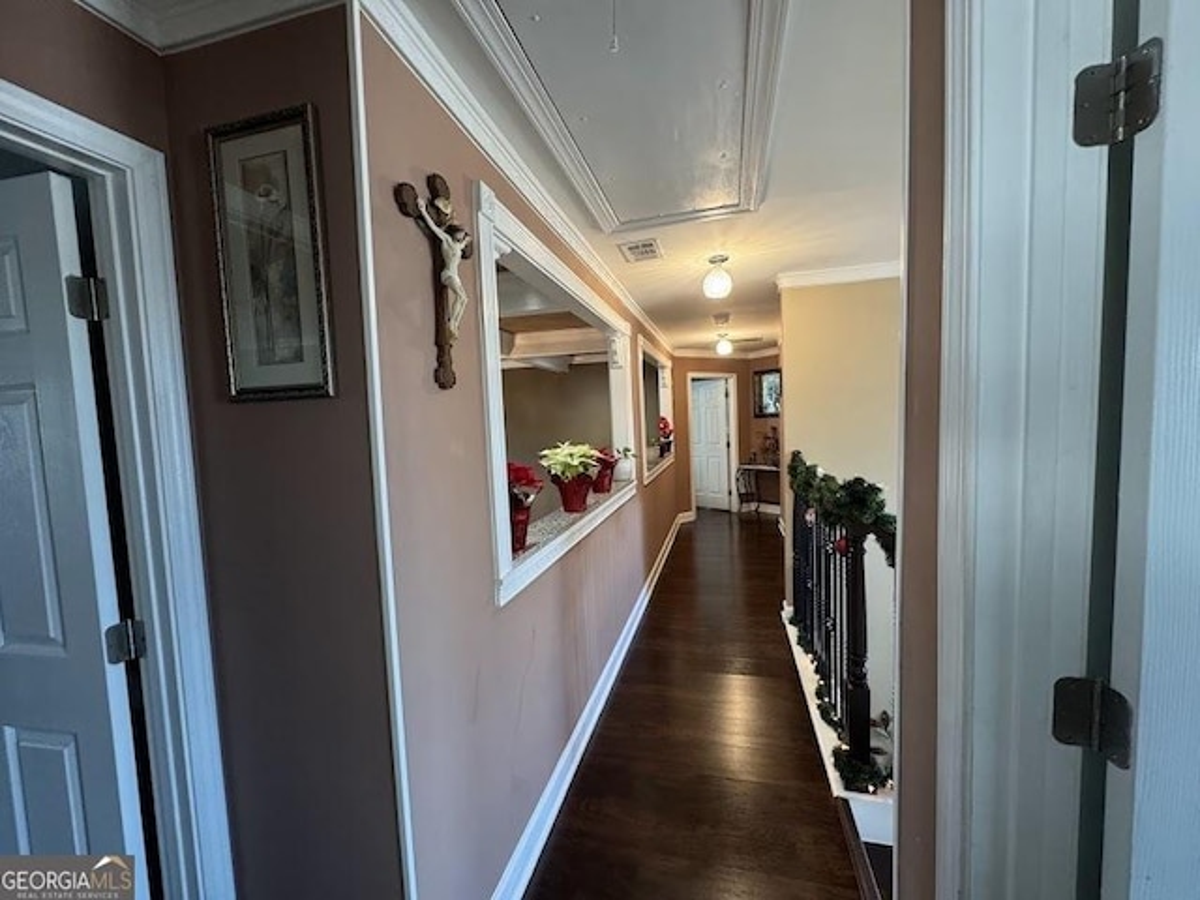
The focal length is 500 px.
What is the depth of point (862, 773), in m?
1.947
